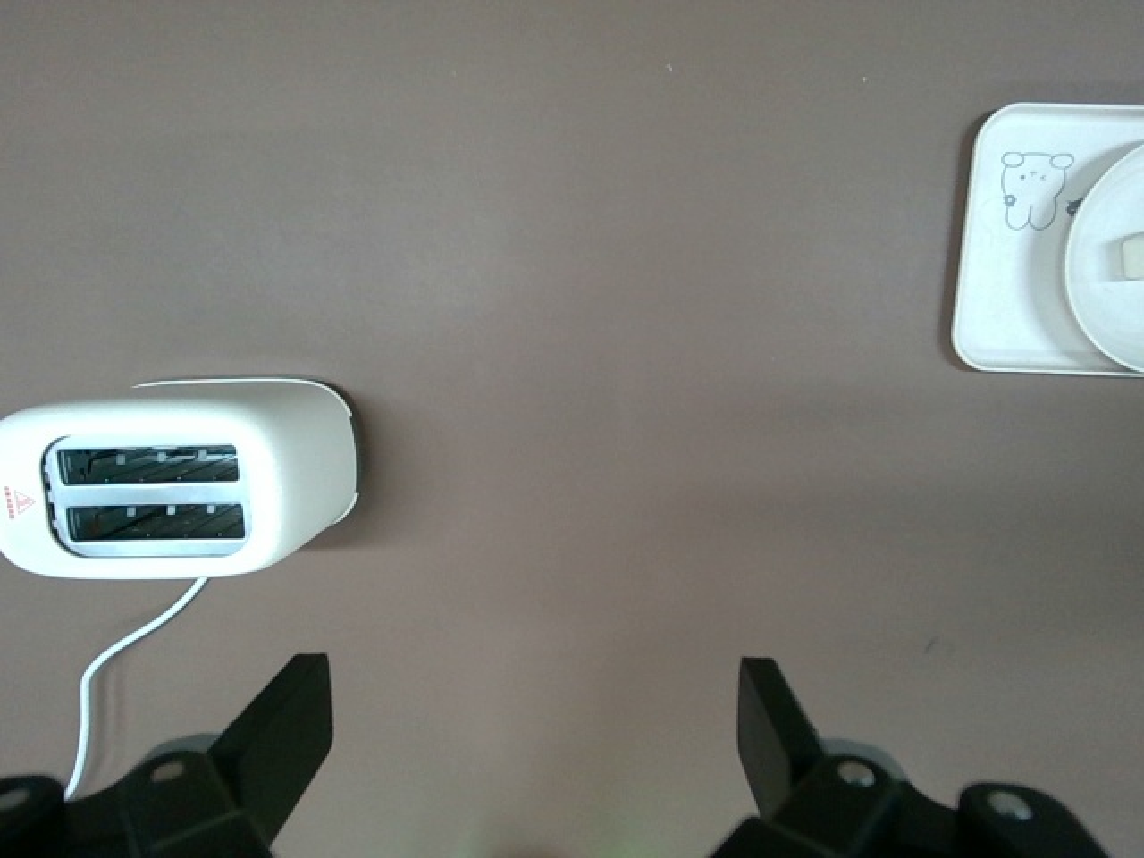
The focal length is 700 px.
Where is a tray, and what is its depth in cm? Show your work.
Position in the image: (1001, 267)
Edge pixels: (1046, 373), (1050, 105)
Apparent size = √((1050 − 1046)² + (373 − 105)²) = 268 px
Physical size ≈ 22.4 cm
Distance from the camera = focal length × physical size / apparent size = 700 × 22.4 / 268 = 58.5 cm
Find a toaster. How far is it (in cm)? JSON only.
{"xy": [170, 487], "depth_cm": 49.9}
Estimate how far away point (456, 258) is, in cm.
60.7
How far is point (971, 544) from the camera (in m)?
0.639
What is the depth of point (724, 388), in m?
0.621
